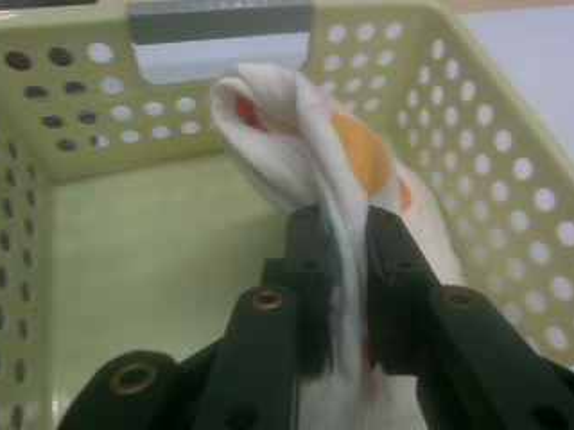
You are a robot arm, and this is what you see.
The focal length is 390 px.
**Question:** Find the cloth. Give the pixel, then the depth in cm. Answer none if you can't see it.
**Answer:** 327,162, 10 cm

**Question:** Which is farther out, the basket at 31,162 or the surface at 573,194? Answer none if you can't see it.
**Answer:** basket at 31,162

